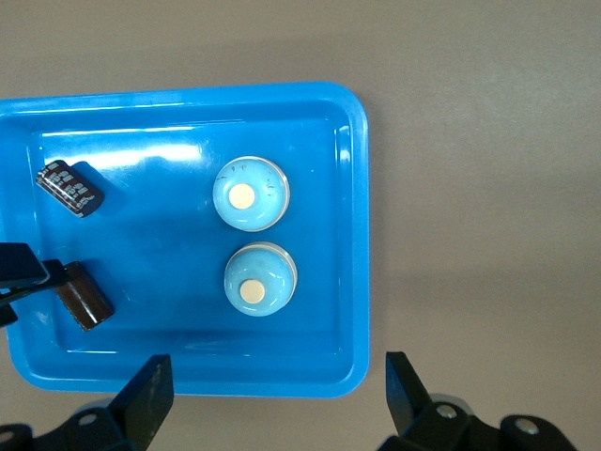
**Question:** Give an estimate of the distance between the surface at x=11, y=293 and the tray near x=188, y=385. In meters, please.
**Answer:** Just about 0.156 meters.

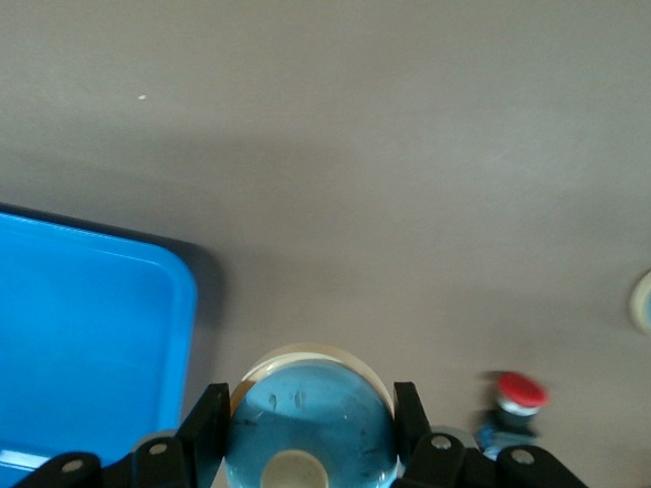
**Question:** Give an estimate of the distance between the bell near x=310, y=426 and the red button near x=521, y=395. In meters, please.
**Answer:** Just about 0.262 meters.

